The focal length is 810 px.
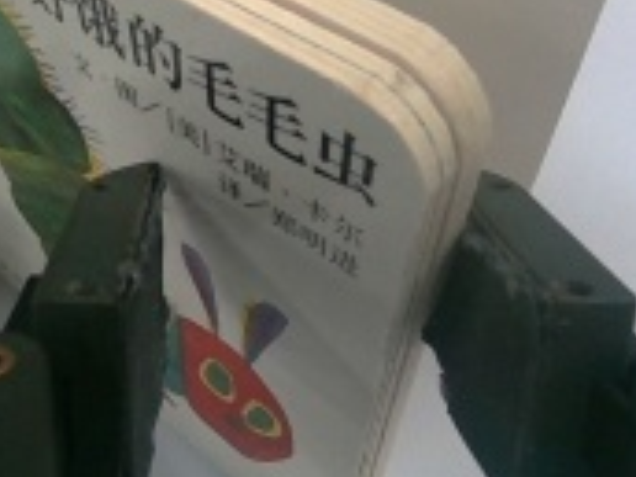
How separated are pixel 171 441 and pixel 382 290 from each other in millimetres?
117

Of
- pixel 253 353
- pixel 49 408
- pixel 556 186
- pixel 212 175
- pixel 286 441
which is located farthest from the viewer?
pixel 556 186

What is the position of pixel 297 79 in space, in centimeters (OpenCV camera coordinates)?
(-0.2, -1.3, 6.5)

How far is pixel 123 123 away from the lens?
0.087 m

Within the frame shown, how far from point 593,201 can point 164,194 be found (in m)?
0.163

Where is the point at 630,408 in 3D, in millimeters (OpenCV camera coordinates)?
(27, 15, 74)

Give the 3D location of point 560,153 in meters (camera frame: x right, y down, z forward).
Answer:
(0.068, -0.025, 0.236)

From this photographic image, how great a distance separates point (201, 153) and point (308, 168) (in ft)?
0.047

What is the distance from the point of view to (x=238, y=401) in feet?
0.445

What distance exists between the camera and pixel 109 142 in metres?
0.092

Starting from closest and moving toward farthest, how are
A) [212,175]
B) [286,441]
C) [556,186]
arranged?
[212,175] < [286,441] < [556,186]

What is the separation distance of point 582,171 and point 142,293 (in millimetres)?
182

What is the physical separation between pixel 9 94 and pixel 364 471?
0.237 ft

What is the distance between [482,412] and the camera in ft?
0.278

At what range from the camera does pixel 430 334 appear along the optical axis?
9.3 centimetres

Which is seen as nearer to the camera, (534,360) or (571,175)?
(534,360)

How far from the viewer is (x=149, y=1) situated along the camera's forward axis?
69 mm

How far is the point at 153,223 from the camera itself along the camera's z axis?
0.085 meters

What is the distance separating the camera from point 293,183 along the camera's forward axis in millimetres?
75

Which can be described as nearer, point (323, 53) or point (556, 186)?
point (323, 53)

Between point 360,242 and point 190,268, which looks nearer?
point 360,242

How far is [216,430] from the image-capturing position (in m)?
0.164
